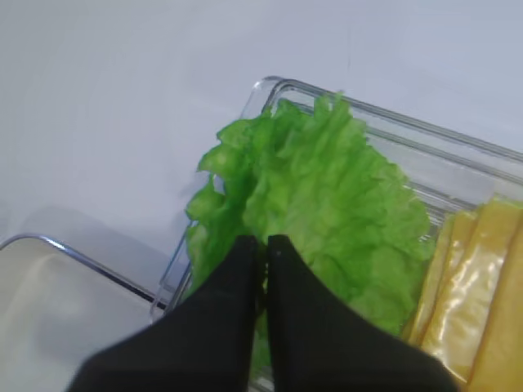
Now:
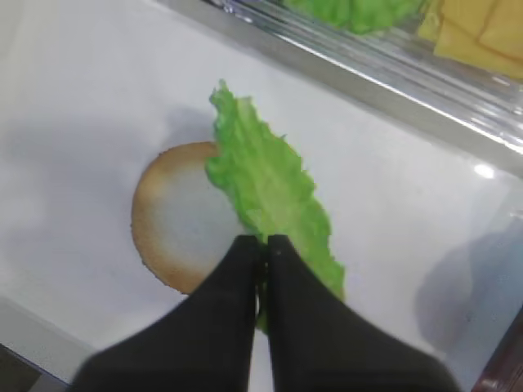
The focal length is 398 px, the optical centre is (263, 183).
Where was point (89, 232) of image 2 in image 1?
out of view
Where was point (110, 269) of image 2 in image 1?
out of view
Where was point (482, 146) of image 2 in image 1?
out of view
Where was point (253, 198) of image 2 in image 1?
moved
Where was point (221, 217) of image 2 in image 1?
out of view
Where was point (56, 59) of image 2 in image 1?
[32, 349]
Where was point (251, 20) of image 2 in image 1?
hidden
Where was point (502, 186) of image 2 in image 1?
out of view
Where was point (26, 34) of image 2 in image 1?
[8, 322]
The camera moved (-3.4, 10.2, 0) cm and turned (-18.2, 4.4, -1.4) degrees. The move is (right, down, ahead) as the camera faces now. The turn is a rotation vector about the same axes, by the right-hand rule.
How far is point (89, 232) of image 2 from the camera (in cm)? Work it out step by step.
Same point in image 1: out of view, so can't triangulate
Depth ≈ 27.5 cm
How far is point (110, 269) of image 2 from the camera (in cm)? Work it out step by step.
Same point in image 1: out of view, so can't triangulate
Depth ≈ 27.6 cm
